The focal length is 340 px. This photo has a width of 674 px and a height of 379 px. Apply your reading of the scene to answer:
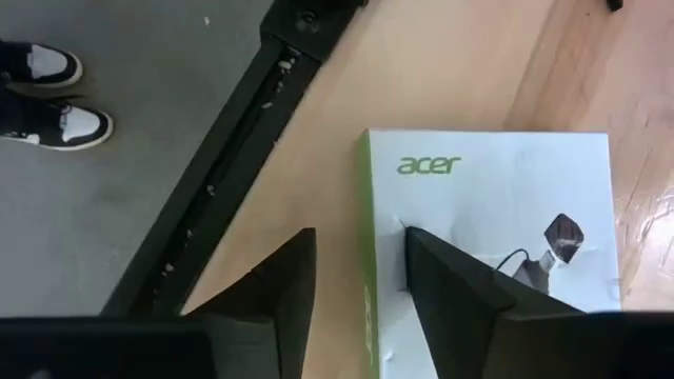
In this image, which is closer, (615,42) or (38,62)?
(615,42)

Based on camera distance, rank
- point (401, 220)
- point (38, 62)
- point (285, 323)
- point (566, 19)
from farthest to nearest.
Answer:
point (38, 62), point (566, 19), point (401, 220), point (285, 323)

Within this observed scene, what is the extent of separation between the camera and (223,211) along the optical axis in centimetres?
10.5

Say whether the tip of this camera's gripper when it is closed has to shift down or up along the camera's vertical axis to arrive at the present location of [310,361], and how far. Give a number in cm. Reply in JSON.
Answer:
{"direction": "down", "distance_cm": 3.6}

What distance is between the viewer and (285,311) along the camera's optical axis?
66 mm

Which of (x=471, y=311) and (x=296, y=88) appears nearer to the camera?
(x=471, y=311)

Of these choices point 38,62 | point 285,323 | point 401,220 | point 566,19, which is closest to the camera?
point 285,323

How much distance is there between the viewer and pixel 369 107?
0.12 meters

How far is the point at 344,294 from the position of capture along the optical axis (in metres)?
0.11

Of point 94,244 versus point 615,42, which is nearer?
point 615,42

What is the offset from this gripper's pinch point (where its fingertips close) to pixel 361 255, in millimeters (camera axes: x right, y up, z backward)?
(-2, -3, -2)

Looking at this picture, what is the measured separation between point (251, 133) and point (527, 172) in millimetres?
87

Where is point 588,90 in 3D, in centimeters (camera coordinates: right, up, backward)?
(9.7, 3.7, -13.0)

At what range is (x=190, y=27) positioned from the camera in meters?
0.80

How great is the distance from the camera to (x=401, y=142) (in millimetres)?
102

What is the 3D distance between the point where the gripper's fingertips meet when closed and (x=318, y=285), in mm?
20

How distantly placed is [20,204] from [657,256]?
0.98 metres

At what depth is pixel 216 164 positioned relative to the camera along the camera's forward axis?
0.345 feet

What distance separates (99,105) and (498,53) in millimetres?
876

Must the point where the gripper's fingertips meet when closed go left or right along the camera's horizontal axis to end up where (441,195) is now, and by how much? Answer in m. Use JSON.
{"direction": "right", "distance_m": 0.022}

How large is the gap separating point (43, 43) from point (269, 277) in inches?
38.89

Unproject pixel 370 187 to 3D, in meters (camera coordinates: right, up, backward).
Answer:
(0.010, 0.000, -0.103)

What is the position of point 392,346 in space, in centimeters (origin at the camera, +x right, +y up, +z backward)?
(1.7, -4.7, -10.1)

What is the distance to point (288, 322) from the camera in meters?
0.07

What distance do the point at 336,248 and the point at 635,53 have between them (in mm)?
140

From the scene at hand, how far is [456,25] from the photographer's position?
12.3 centimetres

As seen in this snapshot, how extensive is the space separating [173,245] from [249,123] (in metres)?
0.04
